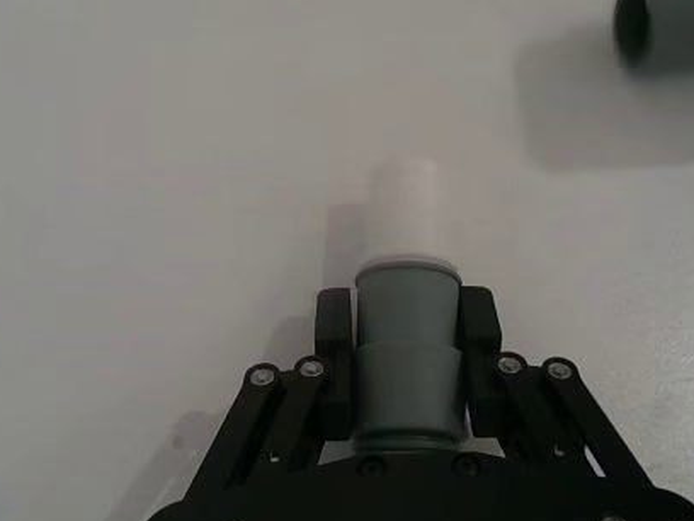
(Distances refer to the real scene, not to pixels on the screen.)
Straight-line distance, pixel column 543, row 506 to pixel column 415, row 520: 2.1cm.
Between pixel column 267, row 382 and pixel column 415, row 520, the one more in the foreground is pixel column 415, row 520.
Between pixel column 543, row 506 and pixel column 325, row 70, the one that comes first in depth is pixel column 543, row 506.
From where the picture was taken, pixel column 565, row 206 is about 18.3cm away.
